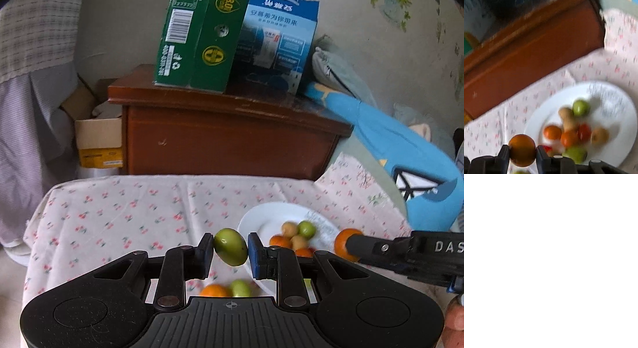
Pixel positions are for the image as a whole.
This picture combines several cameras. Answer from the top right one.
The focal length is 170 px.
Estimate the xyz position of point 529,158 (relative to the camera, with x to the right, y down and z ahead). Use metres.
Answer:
(-0.016, 0.057, 0.130)

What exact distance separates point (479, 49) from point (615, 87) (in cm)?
29.0

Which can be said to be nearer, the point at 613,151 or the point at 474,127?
the point at 613,151

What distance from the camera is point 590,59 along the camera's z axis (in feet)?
1.372

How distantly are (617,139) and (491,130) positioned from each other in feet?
0.988

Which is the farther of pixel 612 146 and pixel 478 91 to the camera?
pixel 478 91

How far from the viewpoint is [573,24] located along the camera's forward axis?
389 mm

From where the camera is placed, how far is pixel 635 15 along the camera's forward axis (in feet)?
0.871

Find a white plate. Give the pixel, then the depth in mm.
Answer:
(622, 120), 257 mm

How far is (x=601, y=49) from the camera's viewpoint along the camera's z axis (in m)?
0.423

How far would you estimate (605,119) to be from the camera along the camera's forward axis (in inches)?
10.98

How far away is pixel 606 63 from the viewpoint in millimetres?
388

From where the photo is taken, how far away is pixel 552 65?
43.8cm

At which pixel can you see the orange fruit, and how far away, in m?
[521,150], 0.130 m

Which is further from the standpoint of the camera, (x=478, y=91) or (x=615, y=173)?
(x=478, y=91)

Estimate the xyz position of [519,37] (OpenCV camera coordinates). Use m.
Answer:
(-0.067, -0.112, 0.376)

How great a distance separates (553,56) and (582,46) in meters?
0.076

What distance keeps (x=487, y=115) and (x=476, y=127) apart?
0.046 m

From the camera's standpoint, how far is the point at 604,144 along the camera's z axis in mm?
244
